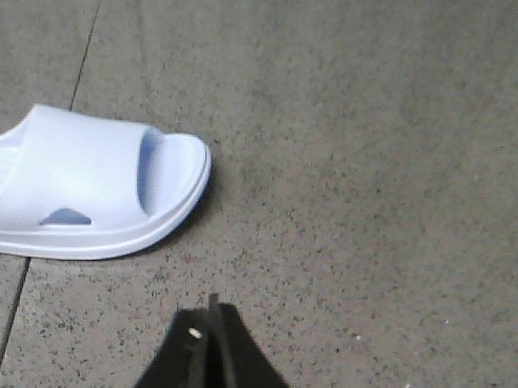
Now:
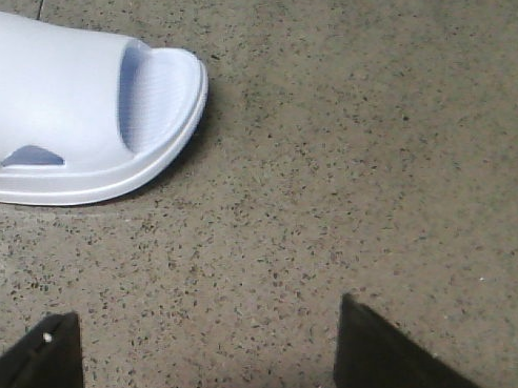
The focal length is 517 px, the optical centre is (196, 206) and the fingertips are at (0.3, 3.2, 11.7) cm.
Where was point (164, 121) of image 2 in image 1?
[175, 190]
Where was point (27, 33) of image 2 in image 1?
[66, 121]
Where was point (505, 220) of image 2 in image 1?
[466, 273]
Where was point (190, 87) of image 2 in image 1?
[196, 165]
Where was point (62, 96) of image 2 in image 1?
[92, 170]
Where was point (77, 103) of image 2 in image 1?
[104, 175]
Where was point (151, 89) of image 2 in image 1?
[164, 166]
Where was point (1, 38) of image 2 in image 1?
[45, 125]
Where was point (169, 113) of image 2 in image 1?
[178, 184]
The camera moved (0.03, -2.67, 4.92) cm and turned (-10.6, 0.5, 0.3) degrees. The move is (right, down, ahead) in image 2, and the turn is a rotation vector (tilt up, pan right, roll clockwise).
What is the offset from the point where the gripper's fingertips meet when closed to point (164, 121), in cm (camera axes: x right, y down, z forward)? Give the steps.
Same point in image 1: (175, 190)
Lens distortion: small
Corrected for the turn = (175, 190) rotated by (10.6, -0.5, -0.3) degrees = (170, 93)
Parallax in y = 93 - 121 = -28 px
Pixels from centre = 93 - 206 = -113 px
Depth = (focal length × move down - pixels from centre × move ahead) / parallax = (517 × (-2.67) - (-113) × 4.92) / (-28) = (-1380.39 - (-555.96)) / (-28) = -824.43 / (-28) = 29.4 cm
Right of the camera = (x - centre x) × depth / focal length = (164 - 196) × 29.4 / 517 = -1.8 cm
Down from the camera = (y - centre y) × depth / focal length = (121 - 206) × 29.4 / 517 = -4.8 cm
From the fingertips = (right, down, depth) - fingertips = (-1.8, -4.8, 29.4) - (0.3, 3.2, 11.7) = (-2.1, -8.0, 17.7) cm
Between the fingers? no
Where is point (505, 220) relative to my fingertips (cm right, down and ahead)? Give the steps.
Same point in image 1: (466, 273)
Lens distortion: small
Corrected for the turn = (466, 273) rotated by (10.6, -0.5, -0.3) degrees = (459, 175)
Parallax in x = 459 - 505 = -46 px
Pixels from centre = 459 - 196 = 263 px
Depth = (focal length × move right - pixels from centre × move ahead) / parallax = (517 × 0.03 - 263 × 4.92) / (-46) = (15.51 - 1293.96) / (-46) = -1278.45 / (-46) = 27.8 cm
Right of the camera ≈ 16.4 cm
Down from the camera ≈ 0.7 cm
From the fingertips = (right, down, depth) - fingertips = (16.4, 0.7, 27.8) - (0.3, 3.2, 11.7) = (16.1, -2.5, 16.1) cm
Between the fingers? no
